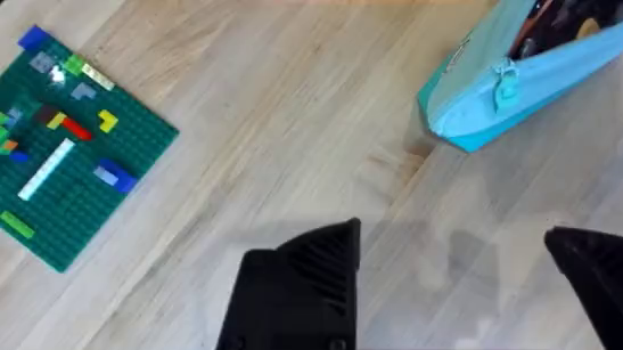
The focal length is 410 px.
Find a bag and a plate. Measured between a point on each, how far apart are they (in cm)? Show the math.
Bag: pixel (547, 68), depth ~ 31.7 cm
Plate: pixel (68, 148), depth ~ 37.6 cm
Difference across the image ~ 41.0 cm
Depth difference = 37.6 - 31.7 = 5.9 cm
Straight-line distance = sqrt(difference across the image**2 + depth difference**2) = sqrt(41.0**2 + 5.9**2) = 41.4 cm
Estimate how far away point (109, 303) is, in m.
0.36
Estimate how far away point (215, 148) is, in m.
0.38
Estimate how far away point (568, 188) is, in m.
0.39
